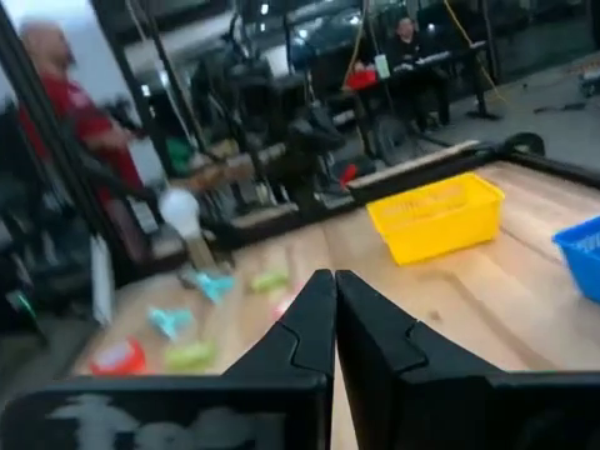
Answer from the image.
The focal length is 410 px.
What's the distance to the spot at x=340, y=296 from the camera position? Answer: about 9.0 cm
What's the distance to the spot at x=144, y=333 from the camera position? Answer: about 57.1 cm
What's the distance to the spot at x=440, y=353 from the camera position? Answer: about 6.4 cm
What's the distance to the spot at x=126, y=235 from the camera position? Answer: about 74.3 cm
